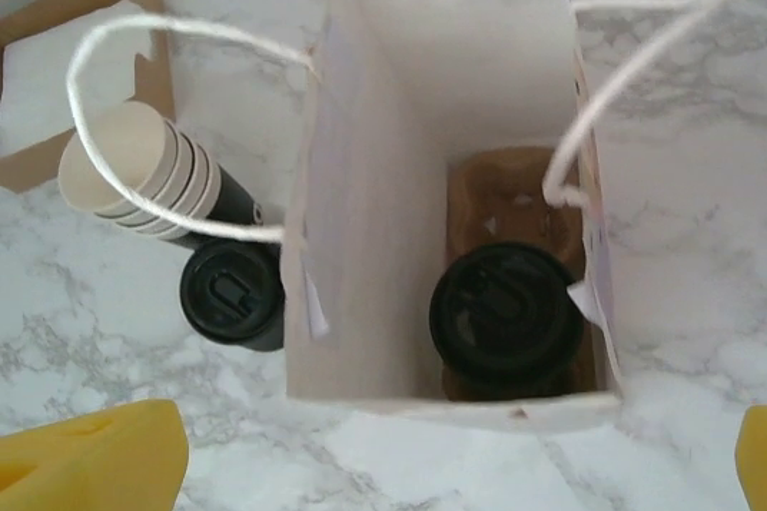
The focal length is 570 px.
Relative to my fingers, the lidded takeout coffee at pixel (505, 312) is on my right.
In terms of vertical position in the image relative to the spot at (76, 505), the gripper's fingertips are further up.
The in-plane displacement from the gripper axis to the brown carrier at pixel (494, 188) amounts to 26 mm to the right and 107 mm down.
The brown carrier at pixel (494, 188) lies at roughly 476 mm from the camera.
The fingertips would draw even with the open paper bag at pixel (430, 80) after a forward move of 294 mm.
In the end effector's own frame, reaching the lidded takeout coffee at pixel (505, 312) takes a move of 24 mm to the right, 108 mm down and 191 mm forward.
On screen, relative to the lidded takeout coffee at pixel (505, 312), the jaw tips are lower.
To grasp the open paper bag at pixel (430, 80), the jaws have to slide left.
